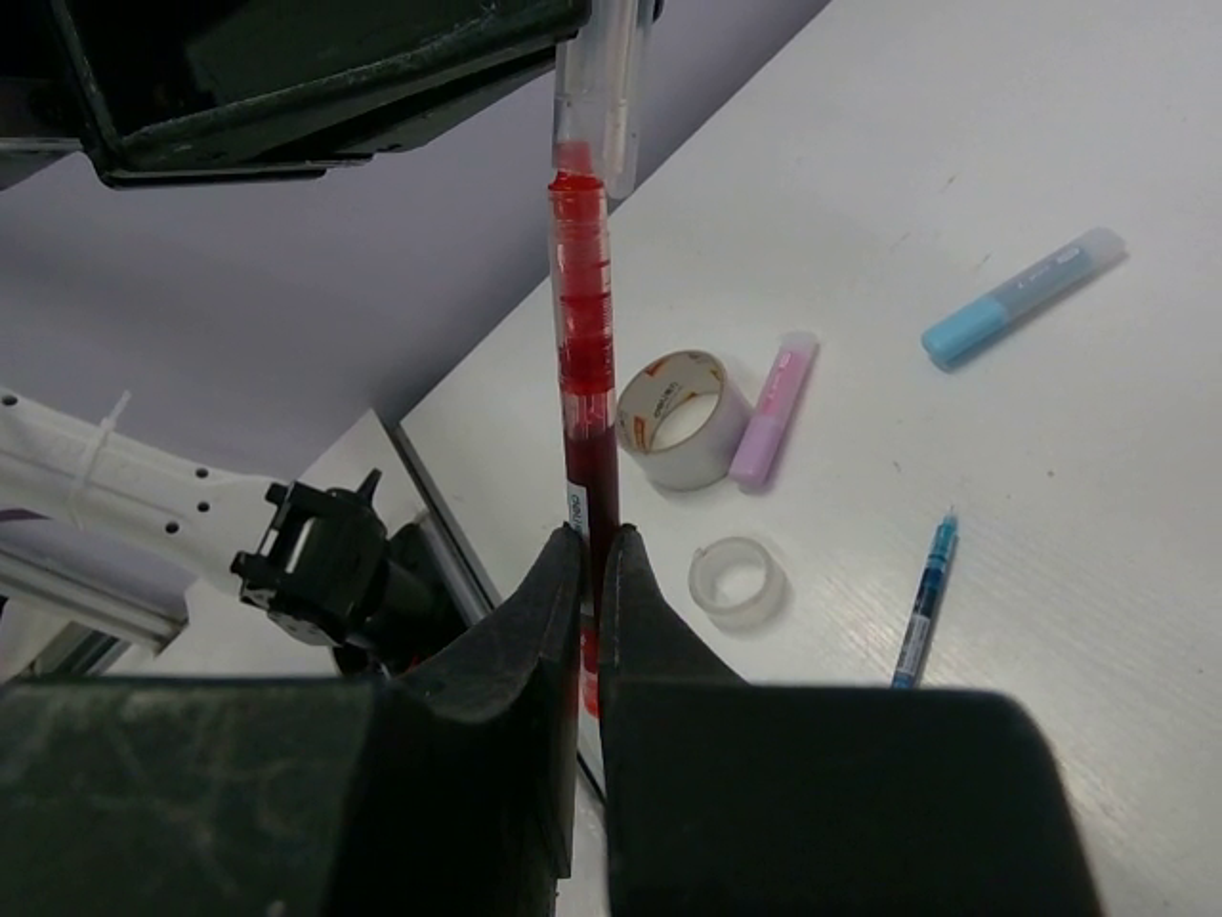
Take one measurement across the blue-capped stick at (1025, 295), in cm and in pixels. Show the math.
Physical size ≈ 12.7 cm
Endpoints: (928, 356), (1119, 237)
Size in the image = √((1119 − 928)² + (356 − 237)²) = 225 px
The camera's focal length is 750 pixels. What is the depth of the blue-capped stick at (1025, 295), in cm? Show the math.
Depth = focal length × physical size / size in the image = 750 × 12.7 / 225 = 42.3 cm
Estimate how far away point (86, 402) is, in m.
0.640
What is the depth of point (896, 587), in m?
0.385
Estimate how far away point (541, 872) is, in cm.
7.2
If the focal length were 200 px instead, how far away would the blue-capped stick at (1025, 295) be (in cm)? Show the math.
Depth = focal length × physical size / size in the image = 200 × 12.7 / 225 = 11.3 cm
